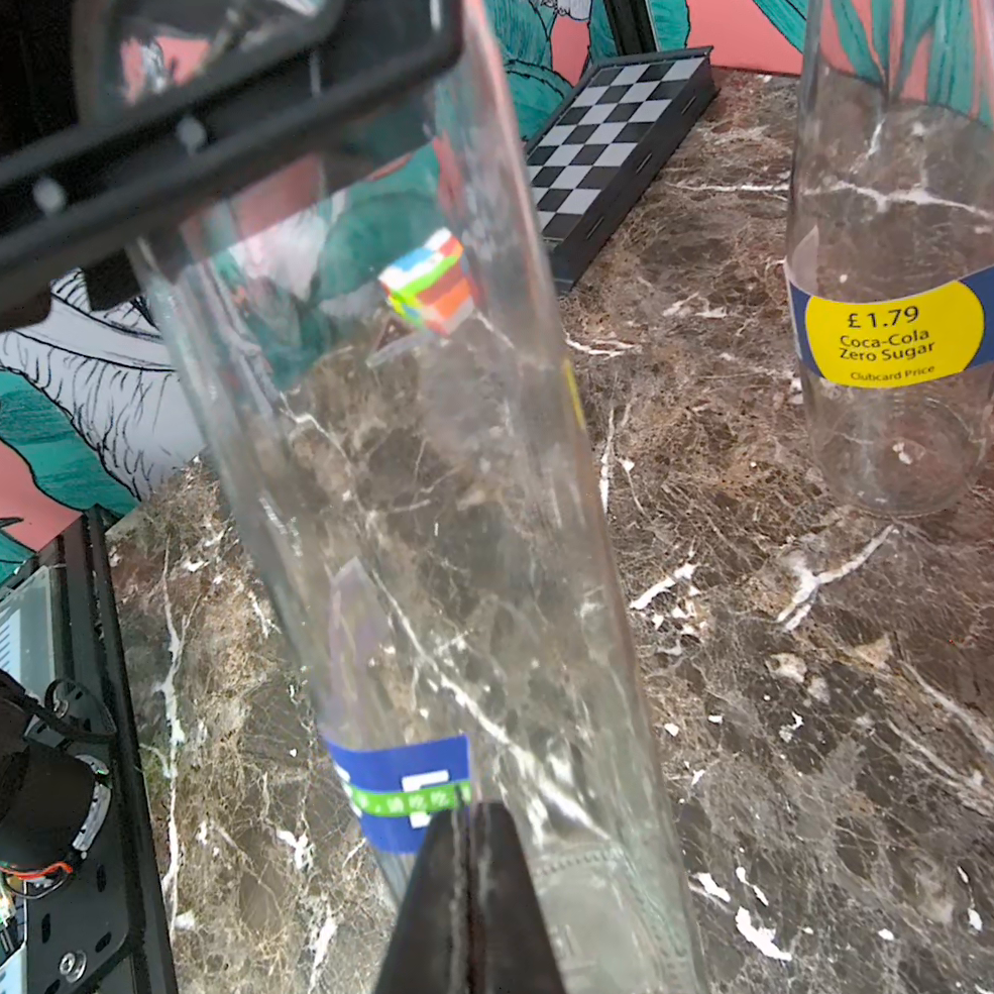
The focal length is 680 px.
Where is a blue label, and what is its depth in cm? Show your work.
Location: (401, 783)
Opposite edges: (352, 799), (471, 796)
Apparent span = √((471 - 352)² + (799 - 796)²) = 119 px
Real span ≈ 1.9 cm
Depth = focal length × real span / apparent span = 680 × 1.9 / 119 = 10.9 cm
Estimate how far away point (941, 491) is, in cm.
30.6
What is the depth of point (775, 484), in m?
0.365
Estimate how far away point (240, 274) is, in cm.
8.4
